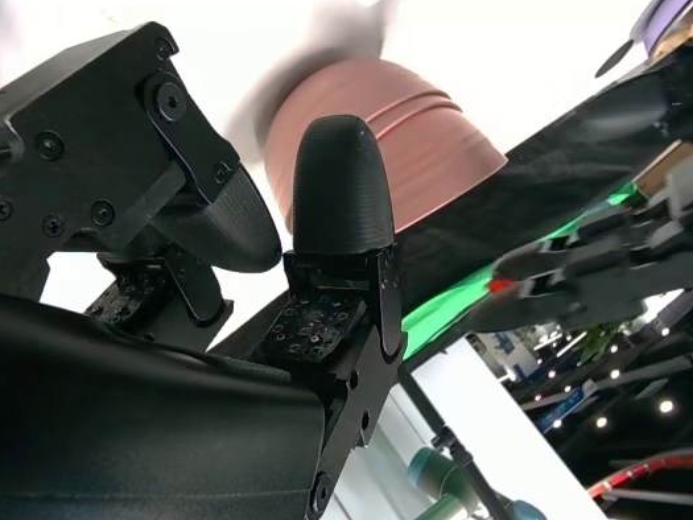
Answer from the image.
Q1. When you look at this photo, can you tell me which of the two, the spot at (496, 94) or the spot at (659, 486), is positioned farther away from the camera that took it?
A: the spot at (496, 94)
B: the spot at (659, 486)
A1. B

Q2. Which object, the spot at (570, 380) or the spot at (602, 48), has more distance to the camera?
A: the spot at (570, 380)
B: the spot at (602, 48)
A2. A

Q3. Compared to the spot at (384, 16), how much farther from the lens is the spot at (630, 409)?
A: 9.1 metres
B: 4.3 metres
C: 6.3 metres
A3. B

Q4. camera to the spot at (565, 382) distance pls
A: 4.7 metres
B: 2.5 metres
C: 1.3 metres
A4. A

